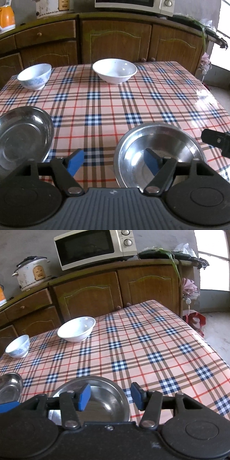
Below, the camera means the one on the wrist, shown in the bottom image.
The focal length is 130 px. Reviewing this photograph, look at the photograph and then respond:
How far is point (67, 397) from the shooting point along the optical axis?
8.3cm

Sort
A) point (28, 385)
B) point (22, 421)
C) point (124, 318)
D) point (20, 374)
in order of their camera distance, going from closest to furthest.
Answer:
1. point (22, 421)
2. point (28, 385)
3. point (20, 374)
4. point (124, 318)

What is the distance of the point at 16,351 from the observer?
0.419 metres

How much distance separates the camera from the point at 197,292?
0.847 metres

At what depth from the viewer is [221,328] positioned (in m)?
1.148

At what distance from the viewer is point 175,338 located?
397 mm

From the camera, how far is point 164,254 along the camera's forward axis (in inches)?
23.47

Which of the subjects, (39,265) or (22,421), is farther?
(39,265)

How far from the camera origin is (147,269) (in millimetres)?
645

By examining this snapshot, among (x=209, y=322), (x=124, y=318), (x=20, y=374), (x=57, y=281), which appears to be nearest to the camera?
(x=20, y=374)

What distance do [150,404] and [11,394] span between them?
44.5 centimetres

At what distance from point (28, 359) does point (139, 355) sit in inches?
17.11

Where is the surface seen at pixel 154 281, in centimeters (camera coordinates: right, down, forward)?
(23.2, -37.5, 68.3)

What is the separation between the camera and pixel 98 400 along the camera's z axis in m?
0.255

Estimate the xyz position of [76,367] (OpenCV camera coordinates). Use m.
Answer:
(-0.115, 0.065, 0.377)

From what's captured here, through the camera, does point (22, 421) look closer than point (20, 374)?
Yes

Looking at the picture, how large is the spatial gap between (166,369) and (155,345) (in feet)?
0.340

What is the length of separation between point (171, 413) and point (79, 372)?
0.261 meters

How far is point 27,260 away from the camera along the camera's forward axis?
64.4 cm

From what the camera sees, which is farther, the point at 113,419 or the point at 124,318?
the point at 124,318

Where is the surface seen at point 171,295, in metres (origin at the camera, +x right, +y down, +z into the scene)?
(0.356, -0.312, 0.736)

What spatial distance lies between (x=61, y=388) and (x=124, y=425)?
238mm
